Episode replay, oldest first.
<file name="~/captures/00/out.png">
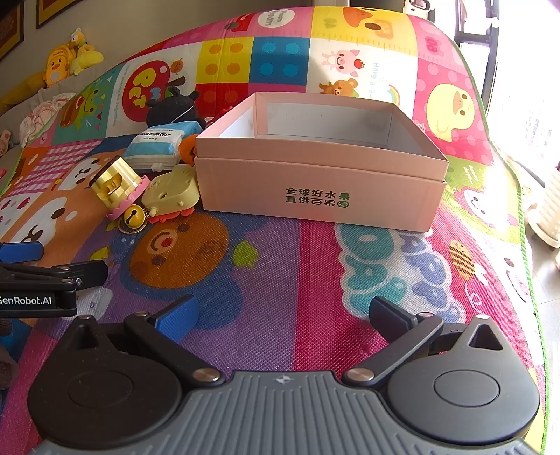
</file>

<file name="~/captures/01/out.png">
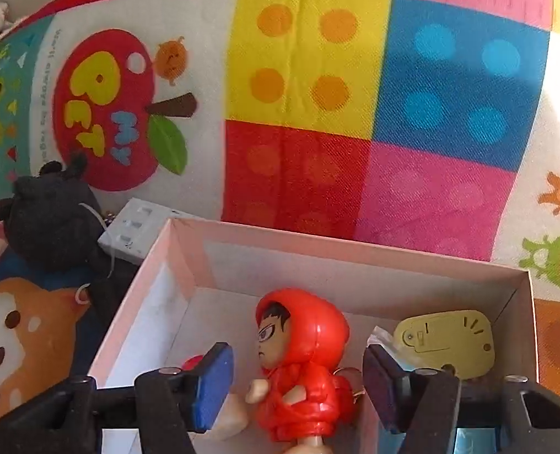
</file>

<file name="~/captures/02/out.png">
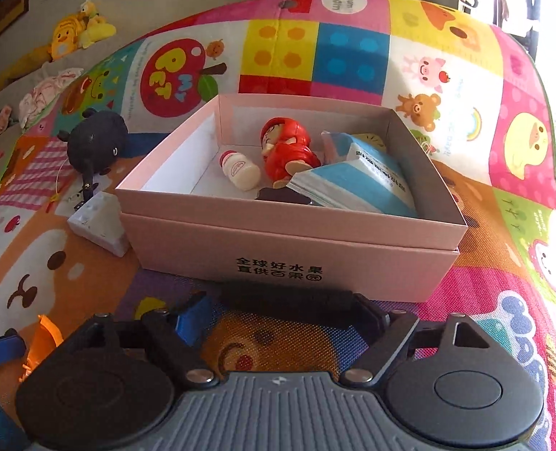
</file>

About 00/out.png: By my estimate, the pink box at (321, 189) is 7.5 inches from the camera.
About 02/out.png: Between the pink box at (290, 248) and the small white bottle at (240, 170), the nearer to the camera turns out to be the pink box.
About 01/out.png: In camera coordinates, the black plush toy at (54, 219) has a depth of 9.9 inches.
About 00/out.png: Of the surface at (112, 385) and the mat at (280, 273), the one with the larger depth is the mat at (280, 273).
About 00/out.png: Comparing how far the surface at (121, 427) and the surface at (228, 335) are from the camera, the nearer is the surface at (121, 427).
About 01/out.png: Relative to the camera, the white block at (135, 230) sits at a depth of 11.1 inches.
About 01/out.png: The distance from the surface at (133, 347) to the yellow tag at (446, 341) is 6.3 inches.
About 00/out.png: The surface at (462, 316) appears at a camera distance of 5.4 inches.
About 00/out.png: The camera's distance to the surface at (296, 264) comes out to 7.1 inches.
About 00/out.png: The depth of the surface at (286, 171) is 7.4 inches.
